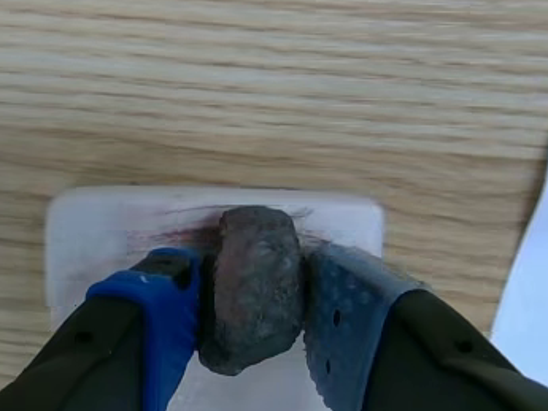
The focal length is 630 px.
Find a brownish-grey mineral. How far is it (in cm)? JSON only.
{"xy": [253, 314], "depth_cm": 12.1}
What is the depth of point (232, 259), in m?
0.123
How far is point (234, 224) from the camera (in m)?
0.125
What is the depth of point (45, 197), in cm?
12.5
